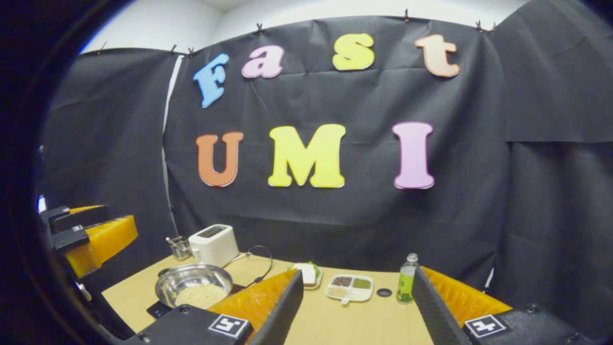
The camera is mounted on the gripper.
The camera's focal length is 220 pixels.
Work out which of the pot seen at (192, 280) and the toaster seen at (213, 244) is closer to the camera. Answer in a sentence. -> From the camera's viewpoint, the closer of the pot seen at (192, 280) and the toaster seen at (213, 244) is the pot.
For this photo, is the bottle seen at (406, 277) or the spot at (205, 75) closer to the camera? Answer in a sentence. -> Measured from the camera, the closer of the bottle seen at (406, 277) and the spot at (205, 75) is the bottle seen at (406, 277).
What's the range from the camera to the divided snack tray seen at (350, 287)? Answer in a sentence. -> From where the picture was taken, the divided snack tray seen at (350, 287) is about 66.0 cm away.
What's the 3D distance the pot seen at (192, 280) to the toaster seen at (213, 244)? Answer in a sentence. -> Measured point to point, the pot seen at (192, 280) and the toaster seen at (213, 244) are 22.4 cm apart.
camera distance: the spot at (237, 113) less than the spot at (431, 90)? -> no
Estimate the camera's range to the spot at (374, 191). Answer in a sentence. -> The spot at (374, 191) appears at a camera distance of 88.9 cm.
